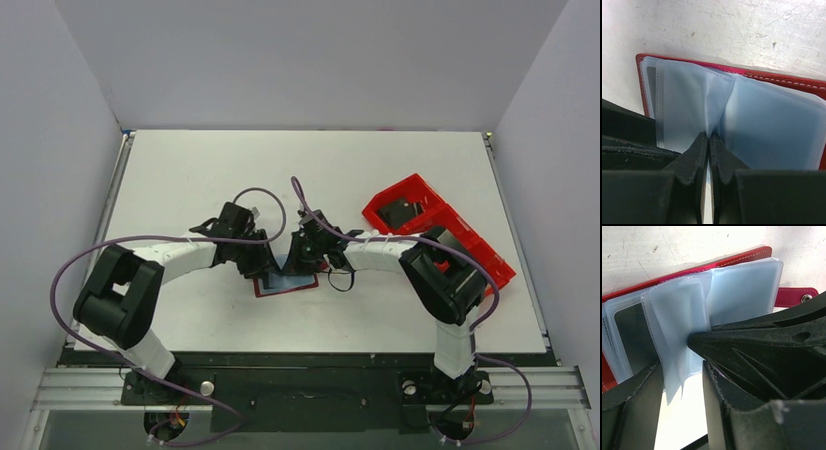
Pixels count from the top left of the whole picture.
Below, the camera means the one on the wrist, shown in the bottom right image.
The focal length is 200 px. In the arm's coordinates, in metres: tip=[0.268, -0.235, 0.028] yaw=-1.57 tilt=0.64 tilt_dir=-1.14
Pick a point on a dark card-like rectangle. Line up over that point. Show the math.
Dark card-like rectangle: at (632, 338)
Spot straight below the gripper: (675, 356)
Error right in the image ~ -0.029 m
Error up in the image ~ 0.026 m
Image right, in the arm's axes = (cos(yaw), sin(yaw)) = (cos(-1.57), sin(-1.57)) = (0.001, -1.000)
Image up, in the arm's axes = (-sin(yaw), cos(yaw)) = (1.000, 0.001)
Move = error right * image right + error up * image up = -0.029 * (0.001, -1.000) + 0.026 * (1.000, 0.001) = (0.026, 0.029) m
Target = tip + move = (0.268, -0.235) + (0.026, 0.029) = (0.294, -0.206) m
Distance to move = sqrt(0.026**2 + 0.029**2) = 0.039 m
Lined up to begin with (within 0.02 m)? 0.039 >= 0.02, so no
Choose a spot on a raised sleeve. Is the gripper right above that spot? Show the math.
Raised sleeve: at (677, 319)
Spot straight below the gripper: (675, 356)
Error right in the image ~ 0.003 m
Error up in the image ~ 0.031 m
Image right, in the arm's axes = (cos(yaw), sin(yaw)) = (cos(-1.57), sin(-1.57)) = (0.001, -1.000)
Image up, in the arm's axes = (-sin(yaw), cos(yaw)) = (1.000, 0.001)
Move = error right * image right + error up * image up = 0.003 * (0.001, -1.000) + 0.031 * (1.000, 0.001) = (0.031, -0.003) m
Target = tip + move = (0.268, -0.235) + (0.031, -0.003) = (0.299, -0.238) m
Distance to move = sqrt(0.031**2 + (-0.003)**2) = 0.031 m
Lined up (within 0.02 m)? 0.031 >= 0.02, so no
